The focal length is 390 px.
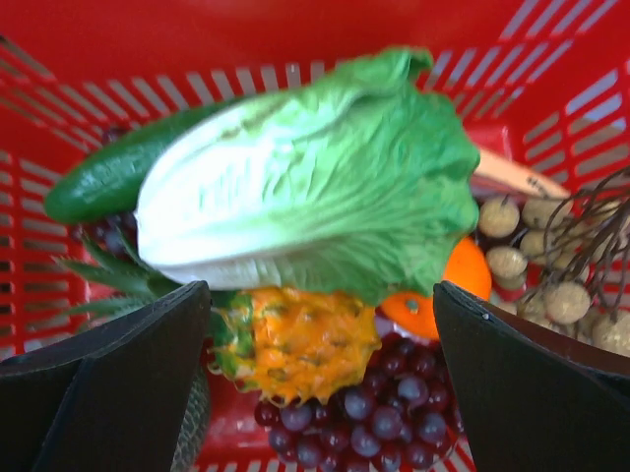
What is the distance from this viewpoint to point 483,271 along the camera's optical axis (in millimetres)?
228

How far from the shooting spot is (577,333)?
0.225 meters

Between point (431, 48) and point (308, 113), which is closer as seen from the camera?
point (308, 113)

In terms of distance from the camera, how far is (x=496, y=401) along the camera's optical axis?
3.75 inches

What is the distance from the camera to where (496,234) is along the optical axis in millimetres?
234

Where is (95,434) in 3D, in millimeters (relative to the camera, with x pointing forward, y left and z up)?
(76, 45, -38)

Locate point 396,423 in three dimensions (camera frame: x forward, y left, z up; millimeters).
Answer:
(240, -46, -113)

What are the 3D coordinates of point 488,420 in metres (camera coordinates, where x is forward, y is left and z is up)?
(0.100, -0.043, -0.047)

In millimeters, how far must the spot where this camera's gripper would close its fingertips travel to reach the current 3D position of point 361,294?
60

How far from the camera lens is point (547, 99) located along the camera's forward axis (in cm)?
27.4

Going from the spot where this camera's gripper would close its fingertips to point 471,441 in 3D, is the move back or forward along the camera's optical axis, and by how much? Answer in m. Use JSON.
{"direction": "back", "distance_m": 0.037}

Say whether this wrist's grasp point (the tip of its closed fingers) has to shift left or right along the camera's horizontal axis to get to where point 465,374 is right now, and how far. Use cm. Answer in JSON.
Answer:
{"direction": "right", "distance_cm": 4.4}

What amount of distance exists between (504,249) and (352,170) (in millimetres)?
121

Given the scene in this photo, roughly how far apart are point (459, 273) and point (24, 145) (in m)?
0.305

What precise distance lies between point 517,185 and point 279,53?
0.171 metres

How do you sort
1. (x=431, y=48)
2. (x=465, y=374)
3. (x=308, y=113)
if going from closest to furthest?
(x=465, y=374) < (x=308, y=113) < (x=431, y=48)

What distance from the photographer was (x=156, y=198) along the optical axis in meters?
0.190

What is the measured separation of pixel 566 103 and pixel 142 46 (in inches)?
10.57

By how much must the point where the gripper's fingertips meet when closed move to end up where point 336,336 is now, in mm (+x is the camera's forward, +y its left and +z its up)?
(75, -9, -37)

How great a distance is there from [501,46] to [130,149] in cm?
22.6

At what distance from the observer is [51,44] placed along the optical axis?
0.634 ft

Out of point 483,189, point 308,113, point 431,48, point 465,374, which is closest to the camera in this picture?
point 465,374

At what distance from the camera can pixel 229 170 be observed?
0.570ft

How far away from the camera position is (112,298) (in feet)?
0.770

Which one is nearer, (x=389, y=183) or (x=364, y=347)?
(x=389, y=183)

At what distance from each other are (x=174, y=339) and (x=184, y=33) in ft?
0.520
